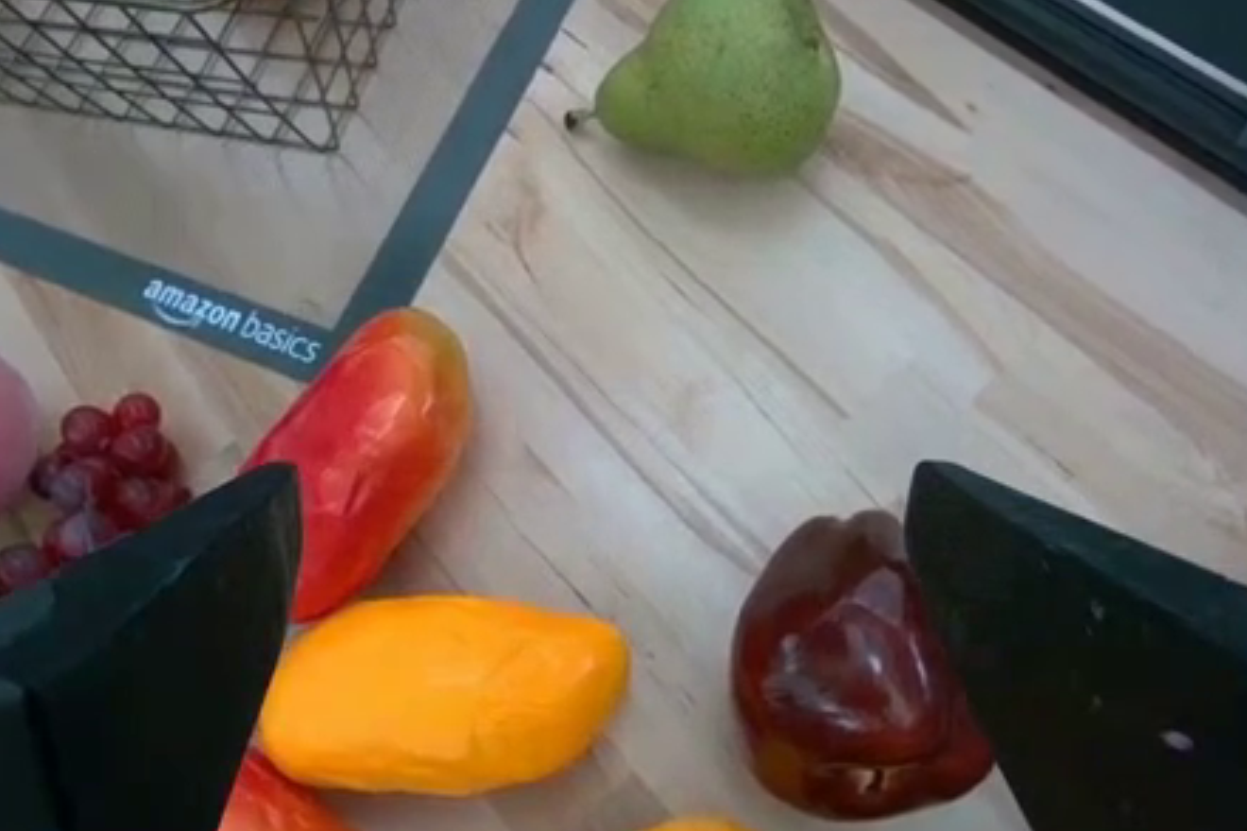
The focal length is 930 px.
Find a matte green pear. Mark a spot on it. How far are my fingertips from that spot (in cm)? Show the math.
Where the fingertips would meet: pixel (612, 504), depth ≈ 10.9 cm
Matte green pear: pixel (718, 97), depth ≈ 34.1 cm
Ahead = object depth − fingertip depth = 34.1 − 10.9 = 23.2 cm
Right of the fingertips ≈ 6.1 cm
Down from the fingertips ≈ -11.0 cm
Total distance = √(ahead² + right² + down²) = √(23.2² + 6.1² + (-11.0)²) = 26.4 cm
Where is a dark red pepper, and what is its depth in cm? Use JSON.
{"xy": [862, 733], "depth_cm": 23.5}
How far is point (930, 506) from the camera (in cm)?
10.2
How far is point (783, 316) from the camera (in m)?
0.360
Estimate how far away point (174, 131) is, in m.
0.451
